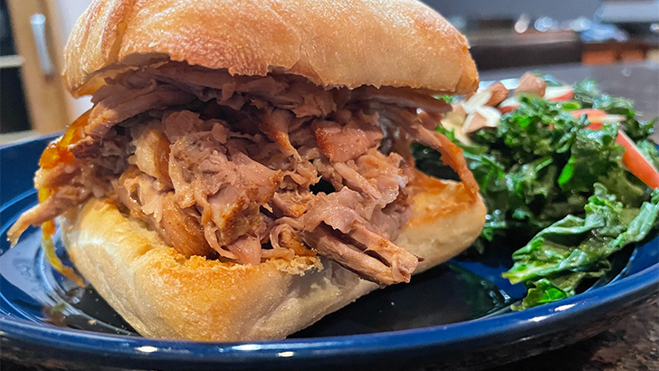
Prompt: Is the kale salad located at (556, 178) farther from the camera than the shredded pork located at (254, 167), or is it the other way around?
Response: My answer is the kale salad.

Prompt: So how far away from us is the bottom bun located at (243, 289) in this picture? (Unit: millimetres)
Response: 192 millimetres from the camera.

